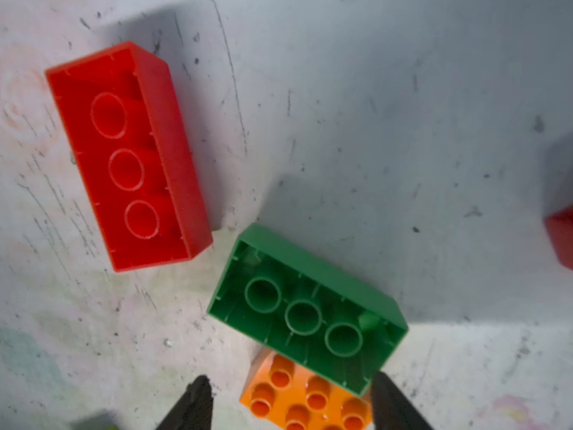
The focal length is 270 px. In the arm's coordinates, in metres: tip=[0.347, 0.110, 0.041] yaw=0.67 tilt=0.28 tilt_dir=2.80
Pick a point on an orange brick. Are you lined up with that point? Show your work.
Orange brick: pixel (321, 415)
Going straight down, the gripper lands at: (288, 373)
Gap right in the picture ≈ 0.014 m
Gap up in the picture ≈ -0.020 m
Picture right, in the arm's axes = (cos(yaw), sin(yaw)) = (cos(0.67), sin(0.67)) = (0.784, 0.621)
Picture up, in the arm's axes = (-sin(yaw), cos(yaw)) = (-0.621, 0.784)
Move = gap right × picture right + gap up × picture up = 0.014 × (0.784, 0.621) + (-0.020) × (-0.621, 0.784) = (0.023, -0.007) m
Goal = tip + move = (0.347, 0.110) + (0.023, -0.007) = (0.370, 0.103) m
Length of the move = √(0.023² + (-0.007)²) = 0.024 m
Lined up (within 0.02 m)? 0.024 ≥ 0.02, so no
